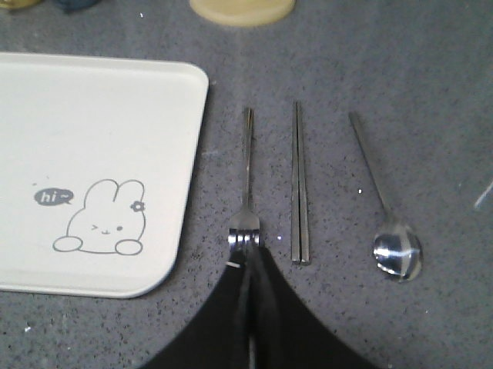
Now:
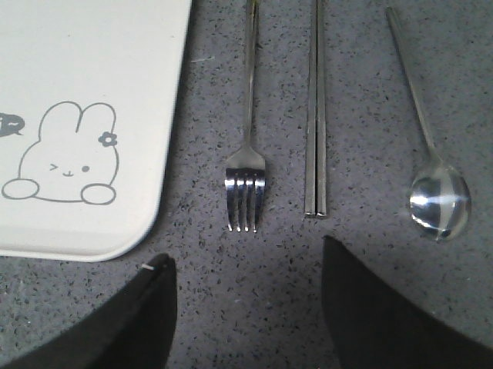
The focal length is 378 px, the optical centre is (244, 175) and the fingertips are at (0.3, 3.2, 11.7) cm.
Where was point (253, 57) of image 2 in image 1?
[250, 146]
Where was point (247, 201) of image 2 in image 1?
[246, 252]
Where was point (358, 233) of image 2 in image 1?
[335, 276]
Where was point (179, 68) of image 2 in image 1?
[194, 153]
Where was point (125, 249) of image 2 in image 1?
[149, 288]
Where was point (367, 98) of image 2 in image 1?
[338, 175]
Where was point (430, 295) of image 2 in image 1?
[395, 324]
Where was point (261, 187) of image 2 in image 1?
[256, 240]
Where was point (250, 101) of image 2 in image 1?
[247, 177]
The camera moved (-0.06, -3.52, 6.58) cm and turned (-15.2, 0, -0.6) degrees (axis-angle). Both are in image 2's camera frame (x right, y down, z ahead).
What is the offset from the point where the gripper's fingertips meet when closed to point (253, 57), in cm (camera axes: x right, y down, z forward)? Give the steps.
In image 1: (250, 146)
Lens distortion: small
Without the rotation = (250, 146) rotated by (15.2, 0, 0.6) degrees = (251, 41)
Shift in y = 41 − 57 = -16 px
Pixels from centre = 41 − 175 = -134 px
Depth = (focal length × move down − pixels from centre × move ahead) / shift = (378 × (-3.52) − (-134) × 6.58) / (-16) = (-1330.56 − (-881.72)) / (-16) = -448.84 / (-16) = 28.1 cm
Right of the camera = (x − centre x) × depth / focal length = (253 − 244) × 28.1 / 378 = 0.7 cm
Down from the camera = (y − centre y) × depth / focal length = (57 − 175) × 28.1 / 378 = -8.8 cm
From the fingertips = (right, down, depth) − fingertips = (0.7, -8.8, 28.1) − (0.3, 3.2, 11.7) = (0.4, -12.0, 16.4) cm
Between the fingers? no
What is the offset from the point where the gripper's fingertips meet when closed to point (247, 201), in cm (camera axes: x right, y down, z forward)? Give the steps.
In image 1: (246, 252)
Lens distortion: small
Without the rotation = (246, 252) rotated by (15.2, 0, 0.6) degrees = (246, 151)
Shift in y = 151 − 201 = -50 px
Pixels from centre = 151 − 175 = -24 px
Depth = (focal length × move down − pixels from centre × move ahead) / shift = (378 × (-3.52) − (-24) × 6.58) / (-50) = (-1330.56 − (-157.92)) / (-50) = -1172.64 / (-50) = 23.5 cm
Right of the camera = (x − centre x) × depth / focal length = (247 − 244) × 23.5 / 378 = 0.2 cm
Down from the camera = (y − centre y) × depth / focal length = (201 − 175) × 23.5 / 378 = 1.6 cm
From the fingertips = (right, down, depth) − fingertips = (0.2, 1.6, 23.5) − (0.3, 3.2, 11.7) = (-0.1, -1.6, 11.8) cm
Between the fingers? no
